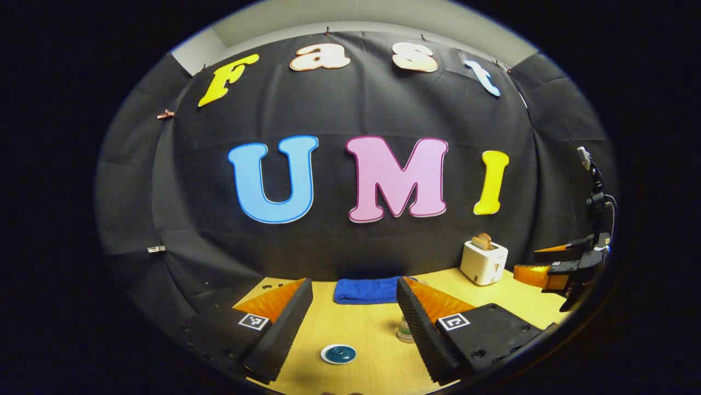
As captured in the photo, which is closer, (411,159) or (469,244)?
(411,159)

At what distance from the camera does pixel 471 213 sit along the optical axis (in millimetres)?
579

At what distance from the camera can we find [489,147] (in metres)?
0.51

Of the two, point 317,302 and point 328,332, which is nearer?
point 328,332

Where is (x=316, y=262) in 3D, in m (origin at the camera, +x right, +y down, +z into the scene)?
(-0.132, 0.271, 0.645)

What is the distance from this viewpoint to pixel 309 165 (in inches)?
20.62

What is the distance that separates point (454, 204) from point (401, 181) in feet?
0.78

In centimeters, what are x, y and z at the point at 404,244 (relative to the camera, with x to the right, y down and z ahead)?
(20.2, 18.3, 61.5)

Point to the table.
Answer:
(372, 334)

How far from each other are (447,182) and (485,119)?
0.38 m

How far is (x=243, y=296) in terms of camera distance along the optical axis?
1.750ft

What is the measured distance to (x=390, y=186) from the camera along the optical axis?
0.54 m

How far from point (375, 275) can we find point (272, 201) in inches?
20.49

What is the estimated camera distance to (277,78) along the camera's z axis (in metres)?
0.47

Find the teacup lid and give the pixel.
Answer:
(338, 353)

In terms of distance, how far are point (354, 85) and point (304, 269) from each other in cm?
80.9

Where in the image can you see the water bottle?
(406, 329)

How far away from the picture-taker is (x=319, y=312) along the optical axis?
488 mm

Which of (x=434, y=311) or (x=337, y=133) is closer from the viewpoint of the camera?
(x=434, y=311)

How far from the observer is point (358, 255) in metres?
0.63
